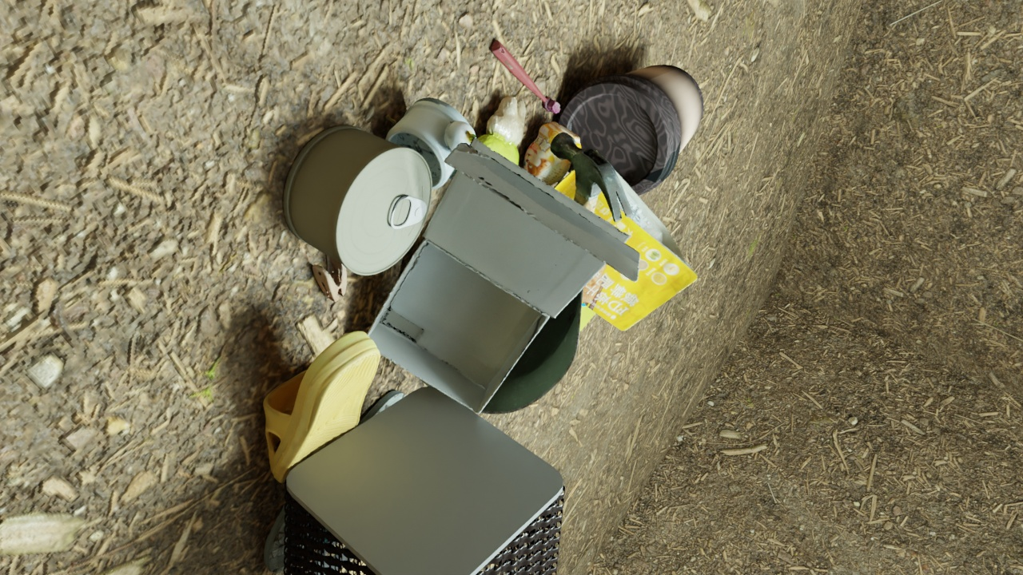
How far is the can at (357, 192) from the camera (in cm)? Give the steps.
Opposite edges: (287, 176), (422, 229)
Actual size ≈ 13.9 cm
Size in the image = √((422 − 287)² + (229 − 176)²) = 145 px
Focal length ≈ 730 px
Depth = focal length × actual size / size in the image = 730 × 13.9 / 145 = 70.0 cm
